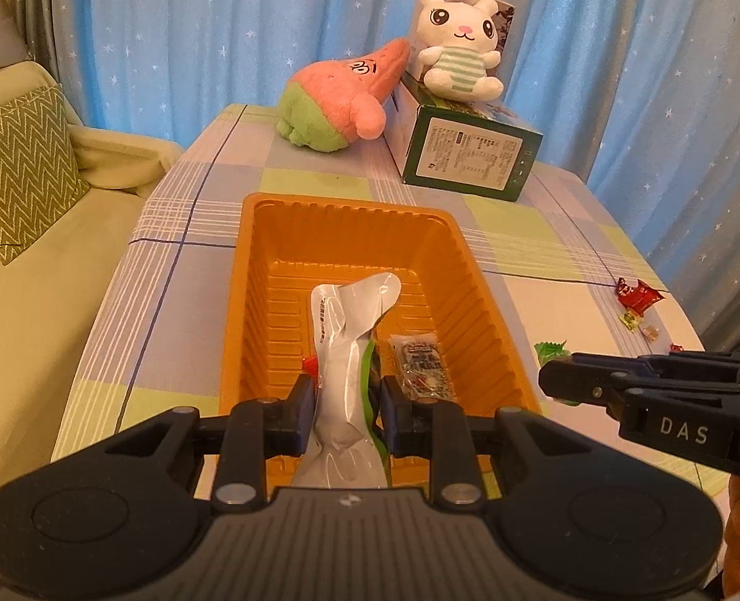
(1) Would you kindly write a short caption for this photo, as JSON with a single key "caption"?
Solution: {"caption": "A black gripper reaches over an orange tray on a checked tablecloth"}
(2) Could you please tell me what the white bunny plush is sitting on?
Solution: On top of a green box.
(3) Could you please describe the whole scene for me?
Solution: A black gripper is positioned over an orange plastic tray holding a shiny white and green pouch and a small clear packet, on a table with a checked cloth. Two plush toys and a green box are at the far end of the table, and some small wrapped items lie on the right. Blue curtains with a star pattern hang behind, and a pale sofa with a patterned cushion is on the left.
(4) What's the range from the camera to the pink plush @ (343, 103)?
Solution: It's roughly 50.4 centimeters from the lens.
